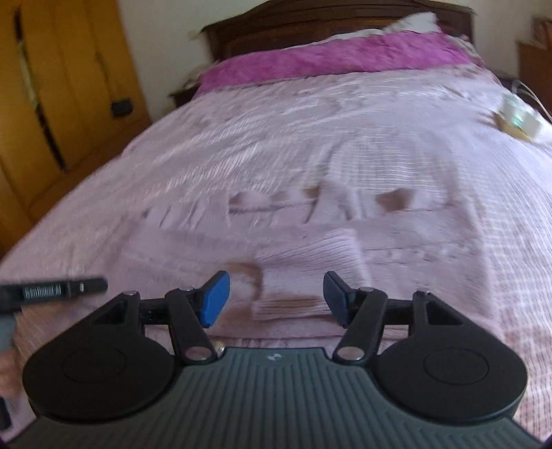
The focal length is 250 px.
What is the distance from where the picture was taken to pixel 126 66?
1.96m

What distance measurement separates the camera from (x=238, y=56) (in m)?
1.36

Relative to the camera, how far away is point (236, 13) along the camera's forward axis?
1600 mm

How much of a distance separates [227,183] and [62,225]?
0.43 meters

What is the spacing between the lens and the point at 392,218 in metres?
0.26

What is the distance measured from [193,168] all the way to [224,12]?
1927mm

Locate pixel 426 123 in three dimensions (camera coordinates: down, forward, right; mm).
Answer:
(-217, 506, 357)

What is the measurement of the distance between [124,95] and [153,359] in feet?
8.98

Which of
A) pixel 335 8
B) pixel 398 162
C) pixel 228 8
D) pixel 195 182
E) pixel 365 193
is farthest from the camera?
pixel 228 8

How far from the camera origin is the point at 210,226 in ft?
1.09

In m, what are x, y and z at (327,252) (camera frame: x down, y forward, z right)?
(0.034, 0.231, 0.047)

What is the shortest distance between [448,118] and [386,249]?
0.54 metres

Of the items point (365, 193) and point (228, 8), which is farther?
point (228, 8)

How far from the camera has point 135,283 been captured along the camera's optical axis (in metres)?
0.25

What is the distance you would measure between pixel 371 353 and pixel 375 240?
0.20 meters

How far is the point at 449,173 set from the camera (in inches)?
12.76

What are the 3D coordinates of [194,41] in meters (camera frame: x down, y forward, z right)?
(-1.543, 1.830, -0.726)

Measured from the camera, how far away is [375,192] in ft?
1.06

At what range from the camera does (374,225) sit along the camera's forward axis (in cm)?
25.9

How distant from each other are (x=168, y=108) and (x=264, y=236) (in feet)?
8.46

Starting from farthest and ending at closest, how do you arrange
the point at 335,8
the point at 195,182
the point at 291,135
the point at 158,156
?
the point at 335,8, the point at 158,156, the point at 291,135, the point at 195,182

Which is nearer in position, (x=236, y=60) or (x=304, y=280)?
(x=304, y=280)

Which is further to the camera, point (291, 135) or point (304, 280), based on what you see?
point (291, 135)
